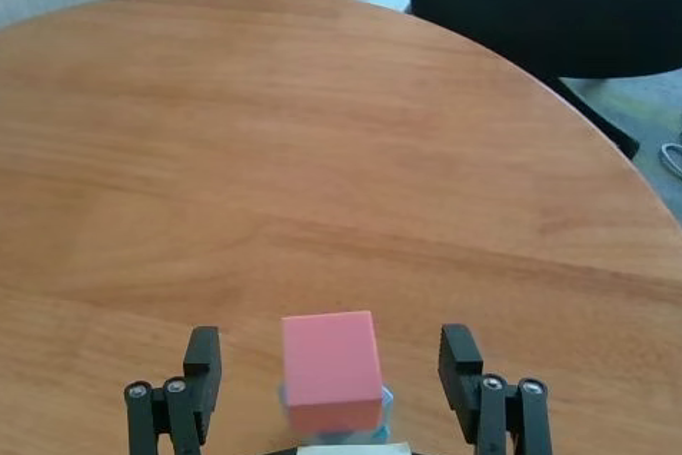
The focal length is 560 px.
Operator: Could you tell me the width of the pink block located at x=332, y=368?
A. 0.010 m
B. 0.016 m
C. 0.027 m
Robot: C
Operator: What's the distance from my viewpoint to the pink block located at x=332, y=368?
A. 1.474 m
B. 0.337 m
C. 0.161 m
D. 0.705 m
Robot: C
